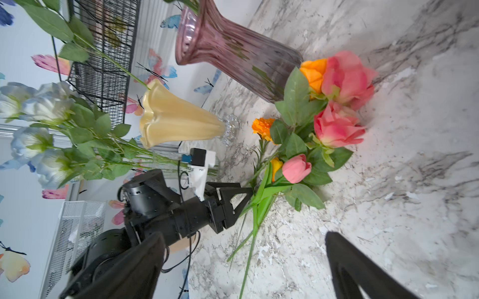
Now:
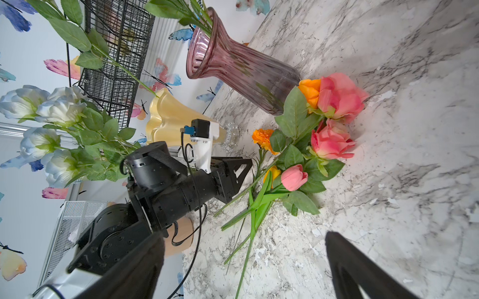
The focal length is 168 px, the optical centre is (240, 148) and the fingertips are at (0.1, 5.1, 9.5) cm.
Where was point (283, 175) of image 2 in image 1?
[284, 166]
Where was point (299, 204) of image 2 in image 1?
[303, 198]
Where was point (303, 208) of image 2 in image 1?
[308, 203]
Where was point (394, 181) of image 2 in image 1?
[414, 172]
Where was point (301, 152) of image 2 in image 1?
[304, 141]
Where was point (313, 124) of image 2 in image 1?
[316, 111]
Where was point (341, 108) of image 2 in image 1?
[347, 87]
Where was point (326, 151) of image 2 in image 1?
[331, 137]
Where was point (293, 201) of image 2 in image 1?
[296, 195]
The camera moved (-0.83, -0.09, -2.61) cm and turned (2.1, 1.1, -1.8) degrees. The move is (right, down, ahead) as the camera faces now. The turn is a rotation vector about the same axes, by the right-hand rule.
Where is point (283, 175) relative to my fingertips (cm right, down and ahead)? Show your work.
Same point in image 1: (284, 166)
Lens distortion: small
Without the rotation = (284, 166) rotated by (-2.1, -1.1, 1.8) degrees = (280, 173)
Disparity in x = 280 - 283 = -3 px, too small to triangulate
Depth: about 29.1 cm
Right of the camera: about 7.4 cm
Down from the camera: about 4.4 cm
From the fingertips = (right, down, depth) - fingertips = (7.4, 4.4, 29.1) - (0.1, 5.1, 9.5) = (7.3, -0.7, 19.6) cm
Between the fingers? no
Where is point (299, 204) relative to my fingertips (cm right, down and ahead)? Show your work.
Same point in image 1: (303, 198)
Lens distortion: small
Without the rotation = (303, 198) rotated by (-2.1, -1.1, 1.8) degrees = (298, 206)
Disparity in y = 206 - 204 = 2 px, too small to triangulate
Depth: about 29.9 cm
Right of the camera: about 10.5 cm
Down from the camera: about 9.4 cm
From the fingertips = (right, down, depth) - fingertips = (10.5, 9.4, 29.9) - (0.1, 5.1, 9.5) = (10.4, 4.3, 20.4) cm
Between the fingers? no
